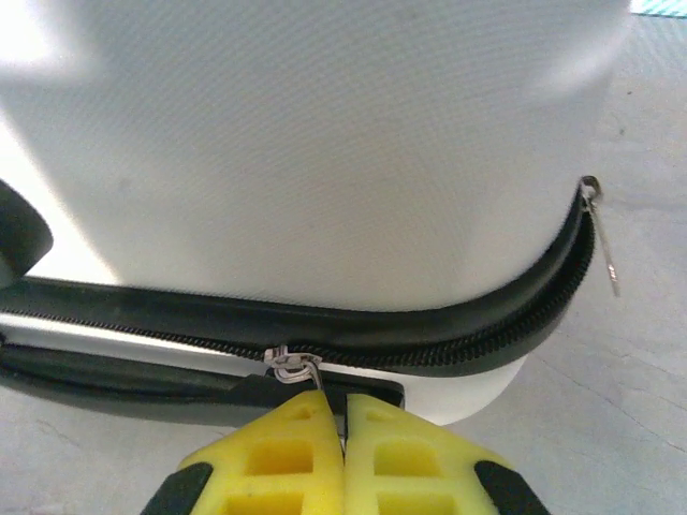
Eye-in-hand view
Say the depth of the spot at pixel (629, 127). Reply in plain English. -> Somewhere near 13.2 inches.
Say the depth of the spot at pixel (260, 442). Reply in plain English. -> Somewhere near 2.8 inches.
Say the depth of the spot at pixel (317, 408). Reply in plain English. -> Somewhere near 3.2 inches.
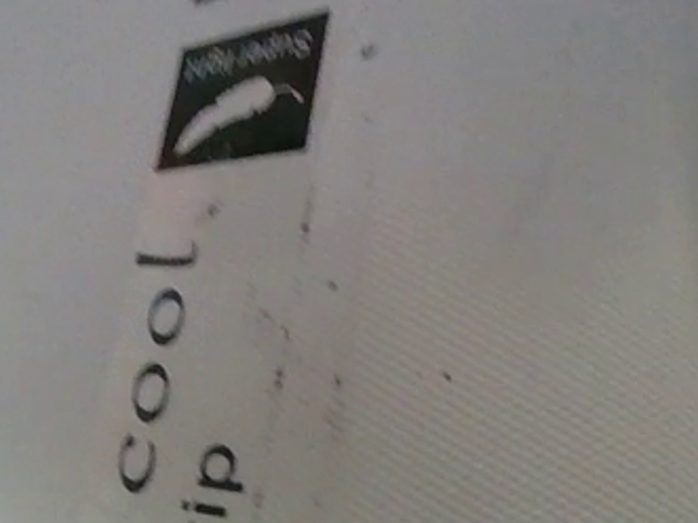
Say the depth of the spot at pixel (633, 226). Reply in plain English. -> Somewhere near 4.1 inches.
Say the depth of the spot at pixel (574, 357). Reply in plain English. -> Somewhere near 4.0 inches.
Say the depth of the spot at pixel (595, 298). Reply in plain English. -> Somewhere near 4.1 inches.
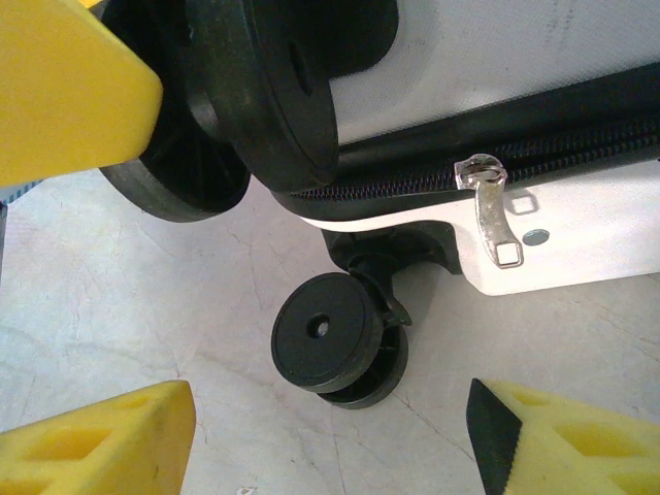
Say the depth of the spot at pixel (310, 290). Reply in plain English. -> Somewhere near 8.0 inches.
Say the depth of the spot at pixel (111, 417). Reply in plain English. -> Somewhere near 2.9 inches.
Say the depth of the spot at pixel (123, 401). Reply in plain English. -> Somewhere near 3.1 inches.
